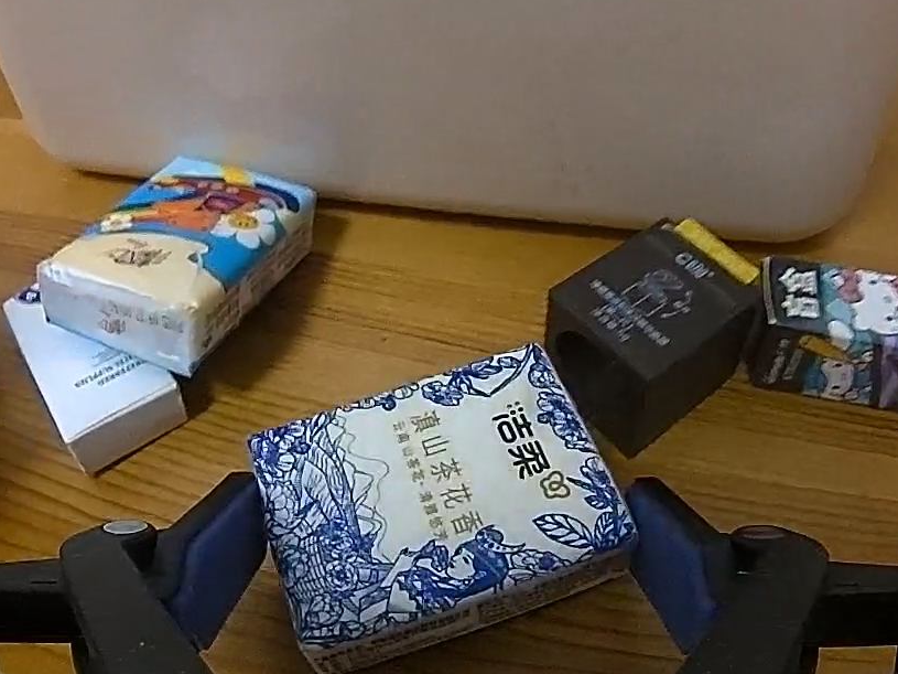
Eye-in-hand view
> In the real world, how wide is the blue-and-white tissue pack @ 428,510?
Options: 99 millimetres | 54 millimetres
54 millimetres
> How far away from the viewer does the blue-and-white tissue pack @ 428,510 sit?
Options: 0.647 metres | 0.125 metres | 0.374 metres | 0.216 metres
0.125 metres
